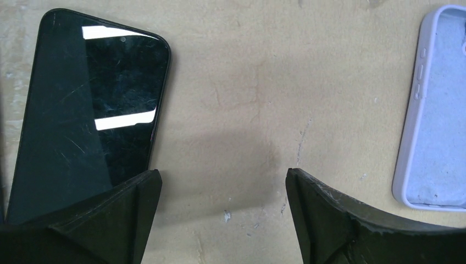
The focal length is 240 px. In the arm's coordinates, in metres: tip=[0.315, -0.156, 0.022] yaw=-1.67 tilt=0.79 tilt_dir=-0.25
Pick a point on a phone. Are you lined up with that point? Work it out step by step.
Phone: pixel (88, 110)
Spot straight below the gripper: (222, 170)
Offset right in the image: about -0.079 m
Offset up in the image: about 0.038 m
Image right, in the arm's axes = (cos(yaw), sin(yaw)) = (cos(-1.67), sin(-1.67)) = (-0.099, -0.995)
Image up, in the arm's axes = (-sin(yaw), cos(yaw)) = (0.995, -0.099)
Move = offset right * image right + offset up * image up = -0.079 * (-0.099, -0.995) + 0.038 * (0.995, -0.099) = (0.046, 0.075) m
New position = tip + move = (0.315, -0.156) + (0.046, 0.075) = (0.361, -0.081) m
Length of the move = sqrt(0.046^2 + 0.075^2) = 0.088 m
Lined up (within 0.02 m)? 0.088 >= 0.02, so no
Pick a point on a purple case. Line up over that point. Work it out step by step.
Purple case: pixel (440, 110)
Spot straight below the gripper: (222, 170)
Offset right in the image: about 0.169 m
Offset up in the image: about 0.043 m
Image right, in the arm's axes = (cos(yaw), sin(yaw)) = (cos(-1.67), sin(-1.67)) = (-0.099, -0.995)
Image up, in the arm's axes = (-sin(yaw), cos(yaw)) = (0.995, -0.099)
Move = offset right * image right + offset up * image up = 0.169 * (-0.099, -0.995) + 0.043 * (0.995, -0.099) = (0.026, -0.172) m
New position = tip + move = (0.315, -0.156) + (0.026, -0.172) = (0.341, -0.328) m
Length of the move = sqrt(0.026^2 + (-0.172)^2) = 0.174 m
Lined up before the move (within 0.02 m)? 0.174 >= 0.02, so no
